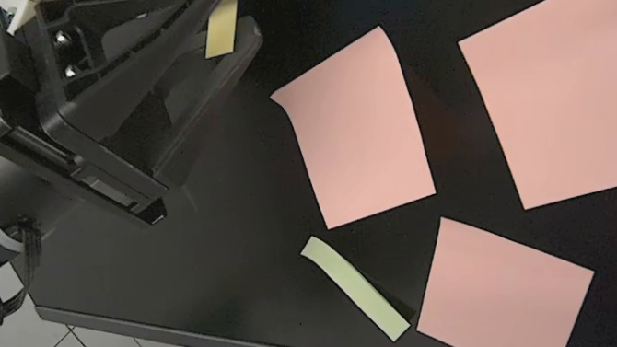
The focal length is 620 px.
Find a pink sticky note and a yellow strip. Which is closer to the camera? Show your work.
Pink sticky note: pixel (576, 67), depth ≈ 25.1 cm
Yellow strip: pixel (319, 251), depth ≈ 37.8 cm
Comparison: 25.1 < 37.8
Answer: pink sticky note
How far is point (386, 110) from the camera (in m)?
0.306
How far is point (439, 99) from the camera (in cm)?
28.9
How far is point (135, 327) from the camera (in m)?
0.532
